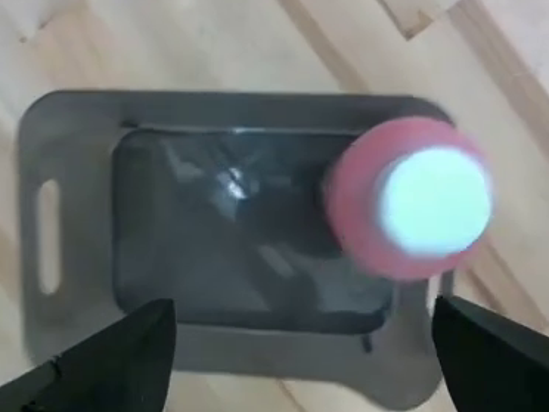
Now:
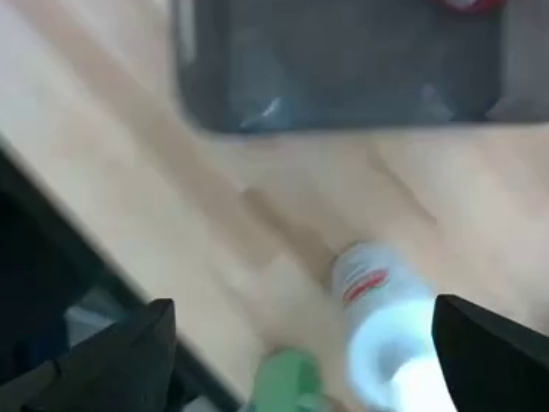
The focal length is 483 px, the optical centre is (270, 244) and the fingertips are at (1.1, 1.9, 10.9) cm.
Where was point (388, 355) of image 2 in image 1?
out of view
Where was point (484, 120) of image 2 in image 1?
[369, 342]
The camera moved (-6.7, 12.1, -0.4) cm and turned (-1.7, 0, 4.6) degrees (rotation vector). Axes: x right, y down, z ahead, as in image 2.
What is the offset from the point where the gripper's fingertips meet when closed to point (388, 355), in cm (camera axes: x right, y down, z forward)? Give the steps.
Same point in image 1: out of view, so can't triangulate
Depth by eye ≈ 17.5 cm
Right of the camera = (x - centre x) * depth / focal length = (388 - 270) * 17.5 / 483 = 4.3 cm
Down from the camera = (y - centre y) * depth / focal length = (355 - 244) * 17.5 / 483 = 4.0 cm
Offset = (right, down, depth) - fingertips = (4.3, 4.0, 17.5) - (1.1, 1.9, 10.9) = (3.2, 2.1, 6.6) cm
Between the fingers? no
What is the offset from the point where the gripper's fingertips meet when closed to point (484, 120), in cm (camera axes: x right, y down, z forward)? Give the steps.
Same point in image 1: (369, 342)
Lens distortion: small
Corrected for the turn = (369, 342) rotated by (1.7, 0, -4.6) degrees = (375, 319)
Parallax in y = 319 - 120 = 199 px
Pixels from centre = 319 - 244 = 75 px
Depth = (focal length * move down - pixels from centre * move ahead) / parallax = (483 * 12.1 - 75 * (-0.4)) / 199 = (5844.3 - (-30)) / 199 = 5874.3 / 199 = 29.5 cm
Right of the camera ≈ 13.2 cm
Down from the camera ≈ -7.7 cm
Offset = (right, down, depth) - fingertips = (13.2, -7.7, 29.5) - (1.1, 1.9, 10.9) = (12.1, -9.6, 18.6) cm
Between the fingers? no
